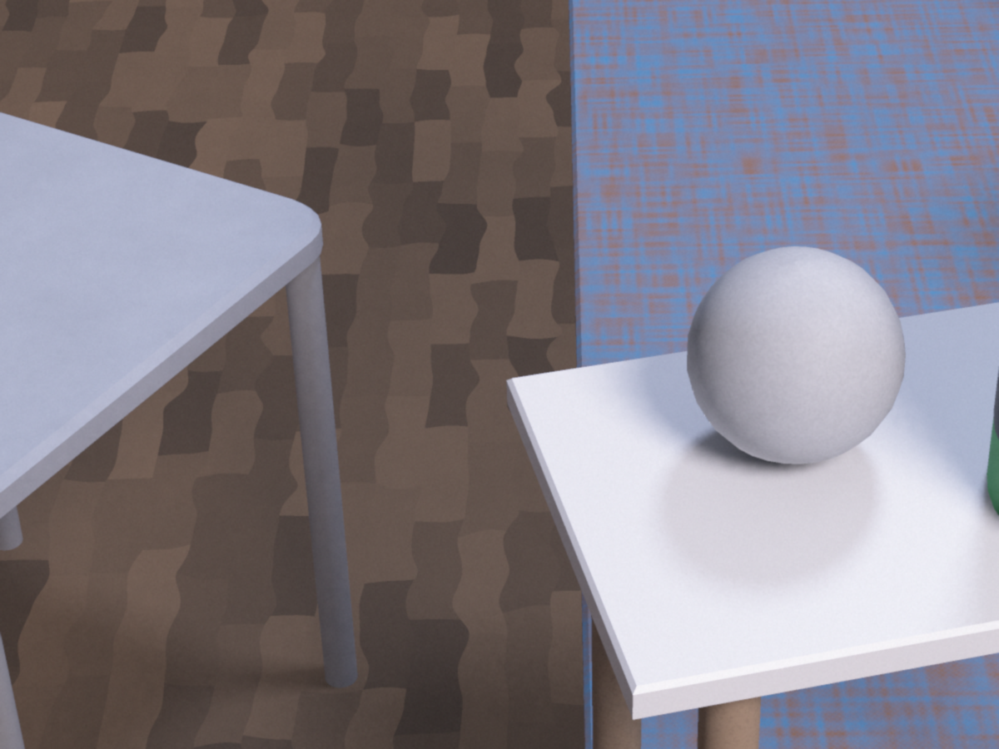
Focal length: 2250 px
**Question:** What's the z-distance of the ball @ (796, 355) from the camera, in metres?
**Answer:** 0.42 metres

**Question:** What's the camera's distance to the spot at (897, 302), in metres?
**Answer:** 0.93 metres

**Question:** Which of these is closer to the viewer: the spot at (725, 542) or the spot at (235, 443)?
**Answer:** the spot at (725, 542)

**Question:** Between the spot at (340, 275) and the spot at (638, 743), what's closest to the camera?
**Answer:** the spot at (638, 743)

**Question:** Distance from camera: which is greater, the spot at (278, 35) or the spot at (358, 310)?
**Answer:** the spot at (278, 35)

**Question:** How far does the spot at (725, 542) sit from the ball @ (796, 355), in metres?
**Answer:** 0.04 metres

